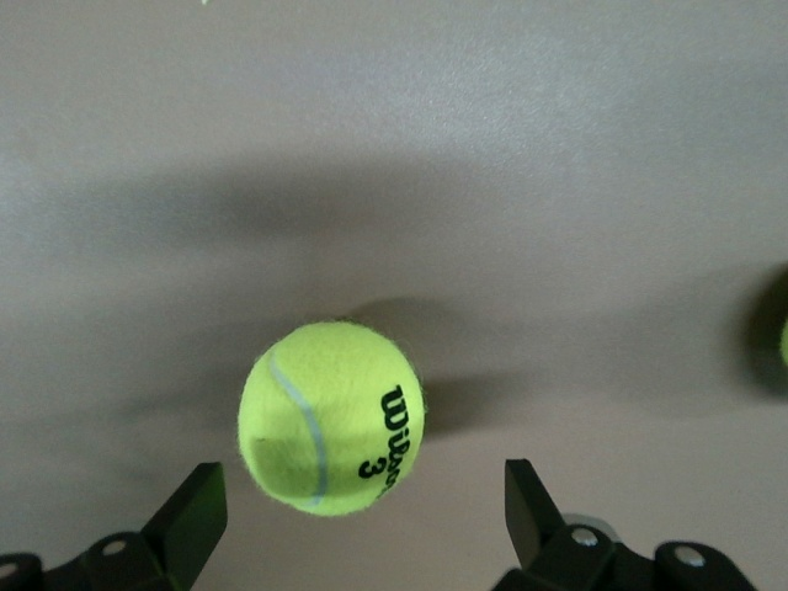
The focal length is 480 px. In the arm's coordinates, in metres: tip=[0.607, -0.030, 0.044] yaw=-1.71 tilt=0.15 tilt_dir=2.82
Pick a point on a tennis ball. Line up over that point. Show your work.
Tennis ball: pixel (333, 403)
Going straight down, the gripper lands at: (365, 470)
Offset right in the picture ≈ -0.008 m
Offset up in the picture ≈ 0.031 m
Picture right, in the arm's axes = (cos(yaw), sin(yaw)) = (cos(-1.71), sin(-1.71)) = (-0.139, -0.990)
Picture up, in the arm's axes = (-sin(yaw), cos(yaw)) = (0.990, -0.139)
Move = offset right · picture right + offset up · picture up = -0.008 · (-0.139, -0.990) + 0.031 · (0.990, -0.139) = (0.032, 0.004) m
Target = tip + move = (0.607, -0.030) + (0.032, 0.004) = (0.639, -0.026) m
Distance to move = √(0.032² + 0.004²) = 0.032 m
Lined up before the move (within 0.02 m)? 0.032 ≥ 0.02, so no
